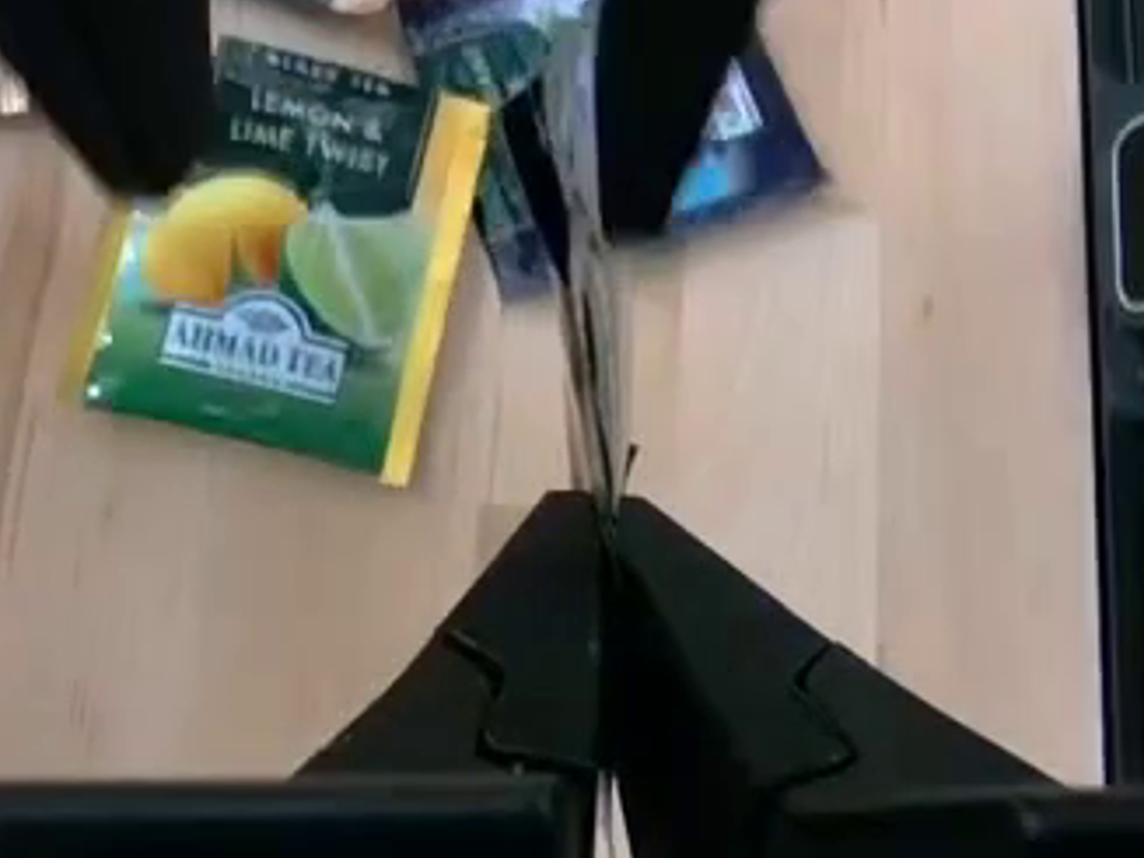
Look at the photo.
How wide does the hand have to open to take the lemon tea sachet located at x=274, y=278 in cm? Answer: 6.1 centimeters.
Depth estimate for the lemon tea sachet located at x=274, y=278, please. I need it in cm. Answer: 21.0 centimeters.
